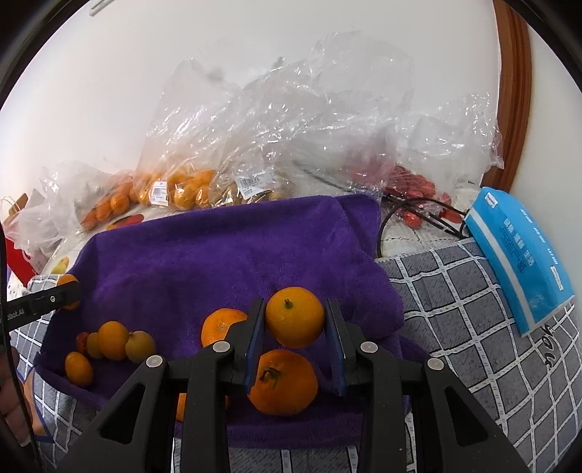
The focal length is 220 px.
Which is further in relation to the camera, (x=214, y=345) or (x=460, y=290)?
(x=460, y=290)

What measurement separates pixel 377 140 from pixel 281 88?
121 millimetres

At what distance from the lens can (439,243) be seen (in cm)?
21.2

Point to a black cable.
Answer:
(403, 203)

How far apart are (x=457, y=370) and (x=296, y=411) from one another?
12.4 cm

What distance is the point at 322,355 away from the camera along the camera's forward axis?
142mm

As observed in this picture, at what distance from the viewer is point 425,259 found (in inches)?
7.78

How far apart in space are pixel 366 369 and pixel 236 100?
338mm

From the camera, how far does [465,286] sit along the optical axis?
164mm

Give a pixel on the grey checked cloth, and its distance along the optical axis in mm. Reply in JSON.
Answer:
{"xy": [472, 345], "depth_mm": 128}

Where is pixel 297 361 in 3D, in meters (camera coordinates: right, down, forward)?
(0.001, 0.063, 0.113)

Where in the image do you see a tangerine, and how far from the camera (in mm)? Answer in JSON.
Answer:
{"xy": [294, 316], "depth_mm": 100}

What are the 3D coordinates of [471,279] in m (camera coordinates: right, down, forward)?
(0.170, 0.030, 0.166)

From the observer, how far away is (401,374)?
6.5 cm

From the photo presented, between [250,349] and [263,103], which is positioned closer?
[250,349]

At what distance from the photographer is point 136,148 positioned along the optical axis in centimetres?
32.8

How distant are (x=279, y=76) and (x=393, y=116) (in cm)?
17.3

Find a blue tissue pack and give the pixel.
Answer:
(516, 254)

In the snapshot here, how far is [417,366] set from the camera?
6.8 centimetres

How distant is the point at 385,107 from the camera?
0.529 ft

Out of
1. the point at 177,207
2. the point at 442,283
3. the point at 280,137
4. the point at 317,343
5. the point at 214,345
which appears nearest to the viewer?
the point at 214,345
